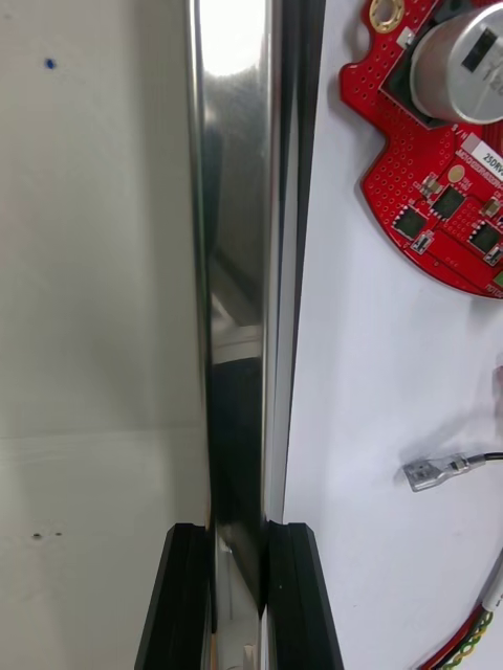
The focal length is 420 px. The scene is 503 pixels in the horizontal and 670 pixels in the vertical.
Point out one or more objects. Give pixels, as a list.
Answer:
- circuit board (451, 158)

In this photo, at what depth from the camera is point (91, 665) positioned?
175 mm

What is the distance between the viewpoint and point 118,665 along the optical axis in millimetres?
177

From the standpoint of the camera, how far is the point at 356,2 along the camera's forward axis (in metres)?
0.103
